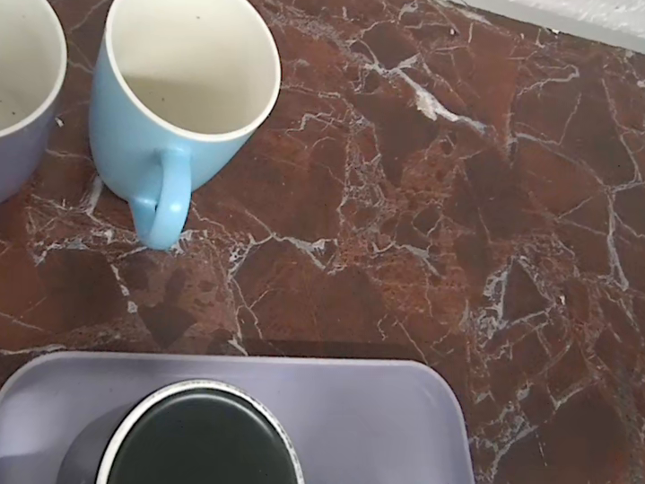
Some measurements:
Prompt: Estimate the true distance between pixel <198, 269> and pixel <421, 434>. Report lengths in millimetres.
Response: ~162 millimetres

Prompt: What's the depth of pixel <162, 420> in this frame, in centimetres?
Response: ~21.2 centimetres

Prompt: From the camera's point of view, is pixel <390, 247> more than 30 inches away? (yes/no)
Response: No

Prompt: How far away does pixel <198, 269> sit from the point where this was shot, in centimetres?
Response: ~34.3 centimetres

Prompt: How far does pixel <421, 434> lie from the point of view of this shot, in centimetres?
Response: ~38.1 centimetres

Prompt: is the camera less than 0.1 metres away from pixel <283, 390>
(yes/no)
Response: No

